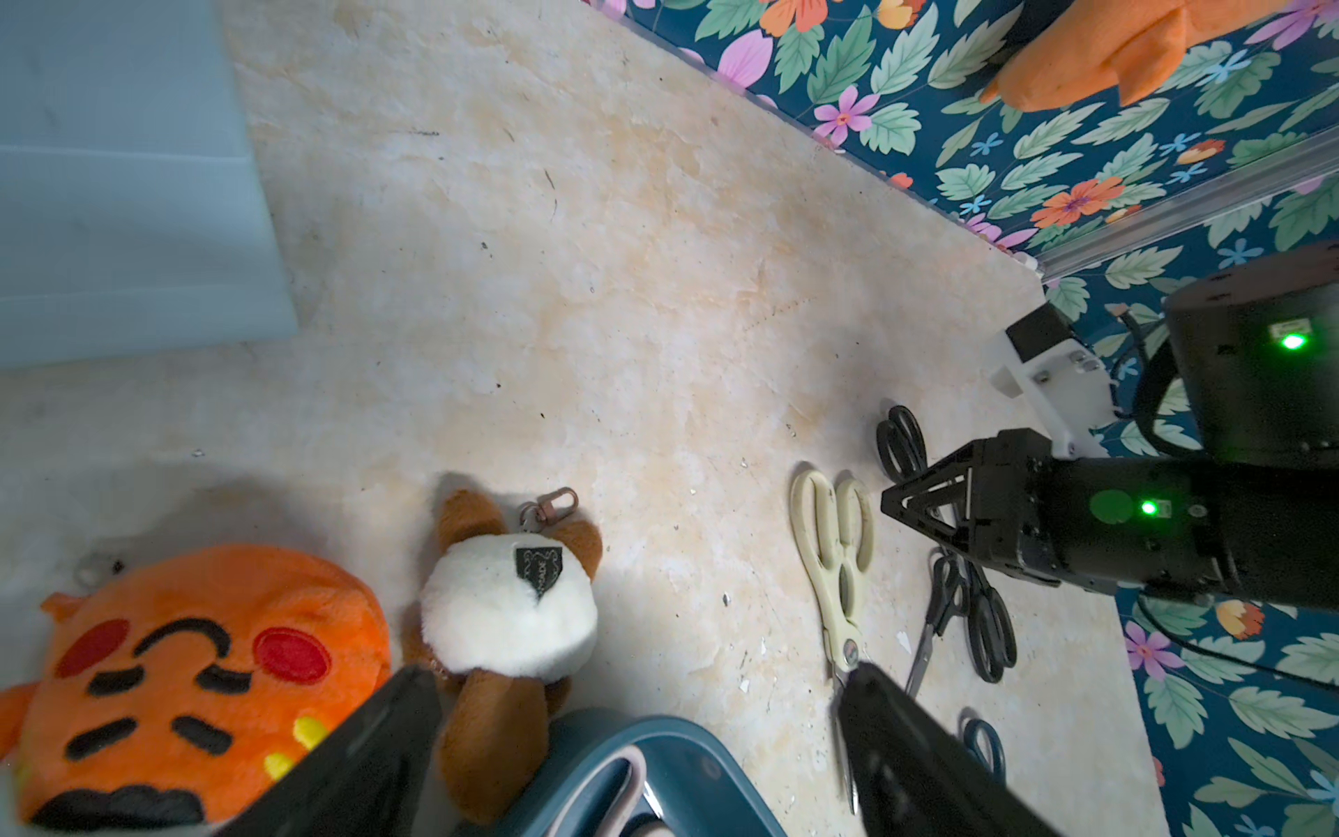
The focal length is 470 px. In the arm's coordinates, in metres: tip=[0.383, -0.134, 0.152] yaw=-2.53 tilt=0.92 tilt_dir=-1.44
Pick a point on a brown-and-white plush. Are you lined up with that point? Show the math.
Brown-and-white plush: at (499, 632)
Going straight down, the gripper lands at: (513, 640)
Error right in the picture ~ -0.005 m
Error up in the picture ~ 0.003 m
Picture right, in the arm's axes = (cos(yaw), sin(yaw)) = (cos(-2.53), sin(-2.53)) = (-0.819, -0.574)
Picture up, in the arm's axes = (-sin(yaw), cos(yaw)) = (0.574, -0.819)
Move = error right * picture right + error up * picture up = -0.005 * (-0.819, -0.574) + 0.003 * (0.574, -0.819) = (0.006, 0.000) m
Goal = tip + move = (0.383, -0.134) + (0.006, 0.000) = (0.389, -0.134) m
Length of the move = sqrt(0.006**2 + 0.000**2) = 0.006 m
Lined up (within 0.02 m)? 0.006 < 0.02, so yes
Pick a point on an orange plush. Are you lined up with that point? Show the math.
Orange plush: at (206, 667)
Going straight down, the gripper lands at: (513, 640)
Error right in the picture ~ -0.084 m
Error up in the picture ~ 0.000 m
Picture right, in the arm's axes = (cos(yaw), sin(yaw)) = (cos(-2.53), sin(-2.53)) = (-0.819, -0.574)
Picture up, in the arm's axes = (-sin(yaw), cos(yaw)) = (0.574, -0.819)
Move = error right * picture right + error up * picture up = -0.084 * (-0.819, -0.574) + 0.000 * (0.574, -0.819) = (0.069, 0.048) m
Goal = tip + move = (0.383, -0.134) + (0.069, 0.048) = (0.452, -0.086) m
Length of the move = sqrt(0.069**2 + 0.048**2) = 0.084 m
Lined up (within 0.02 m)? 0.084 >= 0.02, so no
